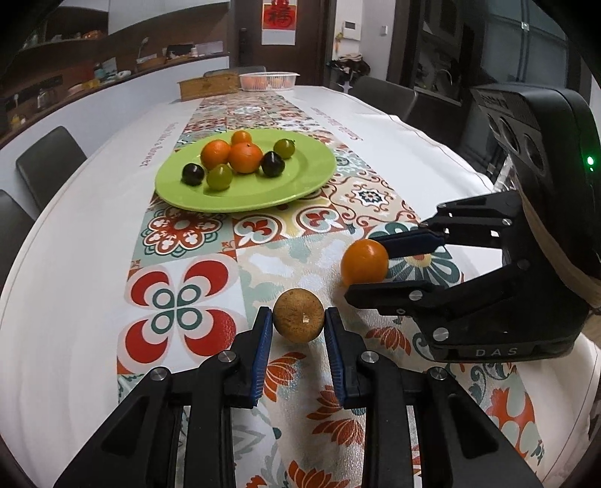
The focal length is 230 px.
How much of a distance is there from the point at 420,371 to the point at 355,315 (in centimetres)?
6.0

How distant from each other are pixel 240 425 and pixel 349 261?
119mm

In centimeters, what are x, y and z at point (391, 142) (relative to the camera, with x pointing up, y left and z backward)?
(22.2, -18.5, -39.0)

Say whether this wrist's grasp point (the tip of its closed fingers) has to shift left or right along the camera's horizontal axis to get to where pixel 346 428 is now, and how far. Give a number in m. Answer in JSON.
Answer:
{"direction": "right", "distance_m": 0.027}

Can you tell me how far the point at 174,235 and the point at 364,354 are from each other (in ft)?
0.60

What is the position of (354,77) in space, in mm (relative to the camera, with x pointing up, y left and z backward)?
(1598, -509, -1587)

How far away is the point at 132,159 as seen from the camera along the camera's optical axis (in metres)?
0.32

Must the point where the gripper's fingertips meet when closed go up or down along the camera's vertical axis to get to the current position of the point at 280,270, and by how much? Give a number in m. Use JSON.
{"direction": "up", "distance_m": 0.023}

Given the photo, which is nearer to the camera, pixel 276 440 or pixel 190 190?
pixel 276 440

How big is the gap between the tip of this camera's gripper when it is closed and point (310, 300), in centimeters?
2.0

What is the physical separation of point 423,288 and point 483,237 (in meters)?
0.06

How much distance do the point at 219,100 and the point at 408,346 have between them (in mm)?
892

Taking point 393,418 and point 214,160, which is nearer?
point 393,418

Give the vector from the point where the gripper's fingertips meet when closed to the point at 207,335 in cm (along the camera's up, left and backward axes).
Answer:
(-1.6, 5.7, -0.2)

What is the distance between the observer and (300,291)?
4.67 inches

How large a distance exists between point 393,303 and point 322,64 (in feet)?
8.23

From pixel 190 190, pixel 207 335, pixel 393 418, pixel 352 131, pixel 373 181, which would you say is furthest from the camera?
pixel 352 131

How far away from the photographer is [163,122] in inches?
19.25

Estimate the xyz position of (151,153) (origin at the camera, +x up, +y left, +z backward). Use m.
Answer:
(0.184, 0.265, -0.329)

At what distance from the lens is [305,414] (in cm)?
10.4

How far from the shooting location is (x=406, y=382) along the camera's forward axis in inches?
2.66

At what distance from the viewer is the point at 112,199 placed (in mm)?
234

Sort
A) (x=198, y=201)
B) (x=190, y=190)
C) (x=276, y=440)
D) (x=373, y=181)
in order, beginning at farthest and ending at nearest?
(x=373, y=181)
(x=190, y=190)
(x=198, y=201)
(x=276, y=440)

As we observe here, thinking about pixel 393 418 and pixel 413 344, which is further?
pixel 413 344

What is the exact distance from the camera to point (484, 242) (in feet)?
0.37

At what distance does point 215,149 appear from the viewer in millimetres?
234

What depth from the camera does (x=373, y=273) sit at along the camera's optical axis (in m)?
0.14
